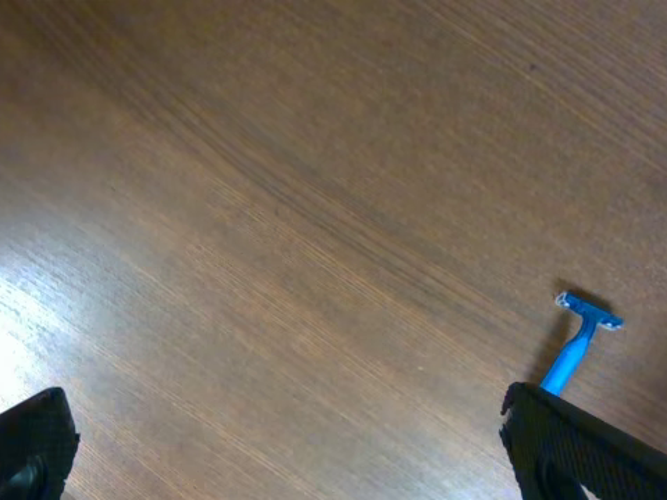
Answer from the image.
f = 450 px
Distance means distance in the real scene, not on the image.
The vector from the spot at <651, 285> to the spot at <102, 124> has a length of 16.6in.
The 3D distance between the spot at <220, 265> and the spot at <211, 209> comes to 1.7in.
Relative to the camera, the spot at <484, 222> sits at a depth of 13.2in.
From the viewpoint of this photo, the spot at <220, 265> is 13.4in away.
